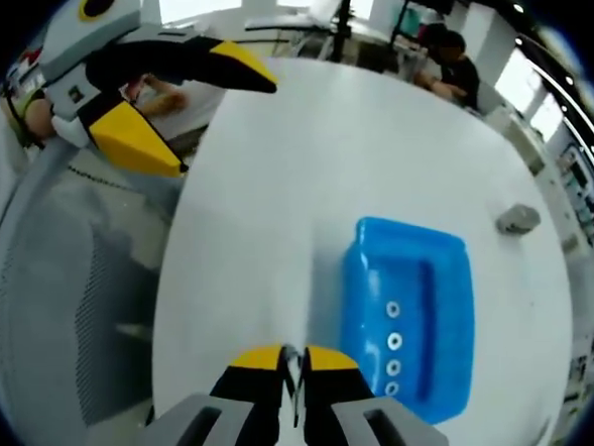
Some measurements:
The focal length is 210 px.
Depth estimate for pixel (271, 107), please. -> 32.2 centimeters
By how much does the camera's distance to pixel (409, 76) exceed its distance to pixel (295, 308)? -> 129.4 centimeters
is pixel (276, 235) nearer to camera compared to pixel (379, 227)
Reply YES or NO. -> NO
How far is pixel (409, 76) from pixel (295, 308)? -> 224.4 centimeters
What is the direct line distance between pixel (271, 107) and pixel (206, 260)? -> 27.1 centimeters
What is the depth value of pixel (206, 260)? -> 18.7 centimeters
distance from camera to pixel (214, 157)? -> 25.2 centimeters
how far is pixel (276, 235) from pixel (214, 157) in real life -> 13.7 centimeters
